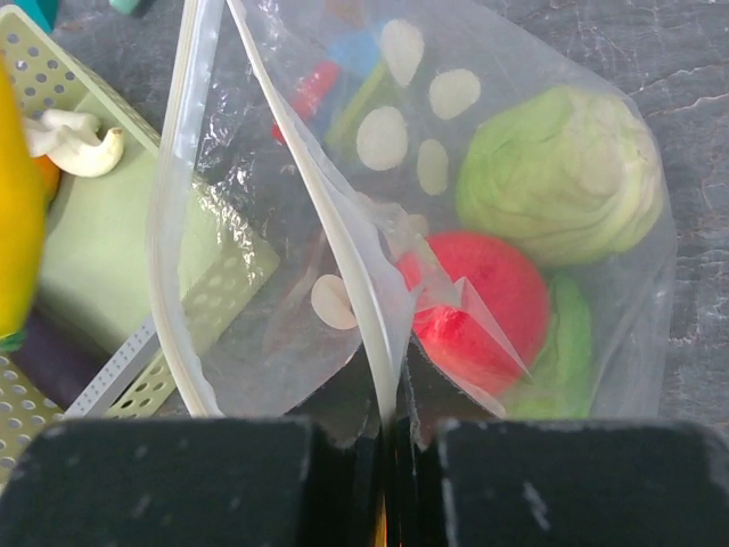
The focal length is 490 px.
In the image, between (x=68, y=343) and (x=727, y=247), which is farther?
(x=68, y=343)

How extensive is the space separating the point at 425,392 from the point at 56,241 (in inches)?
17.17

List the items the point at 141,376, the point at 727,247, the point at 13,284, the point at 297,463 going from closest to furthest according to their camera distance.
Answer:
the point at 297,463, the point at 13,284, the point at 727,247, the point at 141,376

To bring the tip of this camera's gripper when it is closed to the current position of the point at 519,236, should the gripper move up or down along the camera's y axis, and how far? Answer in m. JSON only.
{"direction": "up", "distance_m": 0.038}

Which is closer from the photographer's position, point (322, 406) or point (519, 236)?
point (322, 406)

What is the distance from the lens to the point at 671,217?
275 mm

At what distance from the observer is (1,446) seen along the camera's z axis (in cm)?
31.5

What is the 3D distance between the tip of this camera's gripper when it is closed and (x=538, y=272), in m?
0.15

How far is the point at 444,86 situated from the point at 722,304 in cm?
21.1

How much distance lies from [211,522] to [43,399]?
40.9 cm

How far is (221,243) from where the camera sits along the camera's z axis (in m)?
0.29

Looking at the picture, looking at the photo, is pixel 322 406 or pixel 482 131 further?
pixel 482 131

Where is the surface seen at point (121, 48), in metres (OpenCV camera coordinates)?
(-0.218, -0.203, 0.456)

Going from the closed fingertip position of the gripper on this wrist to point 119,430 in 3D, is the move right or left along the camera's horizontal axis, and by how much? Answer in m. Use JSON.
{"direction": "left", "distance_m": 0.025}

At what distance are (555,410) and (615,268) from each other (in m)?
0.09

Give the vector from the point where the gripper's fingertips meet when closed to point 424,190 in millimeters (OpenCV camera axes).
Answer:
(29, -68, 153)

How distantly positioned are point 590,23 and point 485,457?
14.26 inches

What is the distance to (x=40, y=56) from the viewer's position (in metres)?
0.41

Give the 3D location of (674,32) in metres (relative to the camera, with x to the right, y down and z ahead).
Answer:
(0.195, -0.151, 0.295)

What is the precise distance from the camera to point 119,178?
1.373 ft

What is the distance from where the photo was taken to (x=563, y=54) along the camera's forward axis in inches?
12.45

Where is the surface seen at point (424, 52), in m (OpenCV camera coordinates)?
(0.041, -0.149, 0.331)

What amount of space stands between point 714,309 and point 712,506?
0.941 ft

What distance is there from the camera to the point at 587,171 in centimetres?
27.4

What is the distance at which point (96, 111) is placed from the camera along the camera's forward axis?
1.458 ft

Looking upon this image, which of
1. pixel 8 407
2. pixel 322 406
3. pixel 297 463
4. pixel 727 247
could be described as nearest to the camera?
pixel 297 463

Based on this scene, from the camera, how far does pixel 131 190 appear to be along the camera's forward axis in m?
0.41
